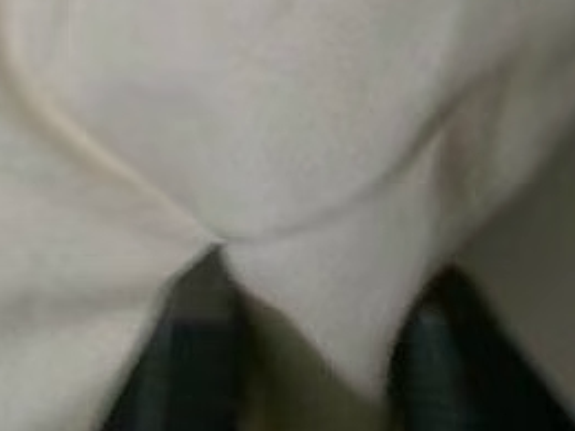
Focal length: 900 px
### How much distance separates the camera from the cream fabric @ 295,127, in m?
Roughly 0.084 metres

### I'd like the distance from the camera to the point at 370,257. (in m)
Roughly 0.084 metres

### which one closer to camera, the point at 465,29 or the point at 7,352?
The point at 465,29

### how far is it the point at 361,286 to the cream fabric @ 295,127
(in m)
Roughly 0.016 metres

